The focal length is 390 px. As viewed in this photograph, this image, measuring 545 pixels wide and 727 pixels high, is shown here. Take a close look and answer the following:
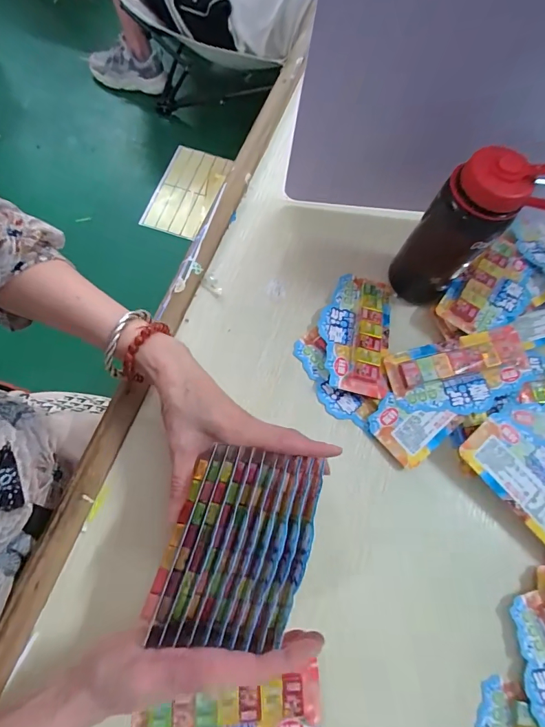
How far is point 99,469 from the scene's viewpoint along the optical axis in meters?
0.353

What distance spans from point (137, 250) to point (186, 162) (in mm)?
326

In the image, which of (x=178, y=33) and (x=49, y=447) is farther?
(x=178, y=33)

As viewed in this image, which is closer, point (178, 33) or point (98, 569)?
point (98, 569)

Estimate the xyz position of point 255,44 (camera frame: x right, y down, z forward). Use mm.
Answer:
(-47, -896, 1096)

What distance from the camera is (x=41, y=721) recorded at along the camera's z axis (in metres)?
0.241

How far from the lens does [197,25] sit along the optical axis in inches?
45.16

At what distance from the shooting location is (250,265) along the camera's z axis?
453 mm

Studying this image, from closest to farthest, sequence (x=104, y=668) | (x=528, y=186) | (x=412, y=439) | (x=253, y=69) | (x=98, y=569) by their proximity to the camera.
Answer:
(x=104, y=668) → (x=528, y=186) → (x=98, y=569) → (x=412, y=439) → (x=253, y=69)

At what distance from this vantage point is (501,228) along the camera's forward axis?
0.341 m

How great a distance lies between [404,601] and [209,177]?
4.002 feet

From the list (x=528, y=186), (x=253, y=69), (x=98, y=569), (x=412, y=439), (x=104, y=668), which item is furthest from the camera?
(x=253, y=69)

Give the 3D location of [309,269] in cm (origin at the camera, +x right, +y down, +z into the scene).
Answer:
(4.3, -11.0, 45.8)

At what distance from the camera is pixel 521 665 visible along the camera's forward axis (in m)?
0.335

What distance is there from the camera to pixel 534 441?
0.377 meters

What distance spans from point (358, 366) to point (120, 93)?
5.061ft

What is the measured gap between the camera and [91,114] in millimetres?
1401

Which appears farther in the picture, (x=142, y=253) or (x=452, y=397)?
(x=142, y=253)

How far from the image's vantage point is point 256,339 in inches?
16.73

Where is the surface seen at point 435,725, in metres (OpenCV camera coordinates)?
(0.135, 0.298, 0.321)

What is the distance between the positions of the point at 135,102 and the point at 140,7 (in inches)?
11.75

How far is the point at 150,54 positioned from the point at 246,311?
4.504ft

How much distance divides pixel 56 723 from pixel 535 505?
0.409 m
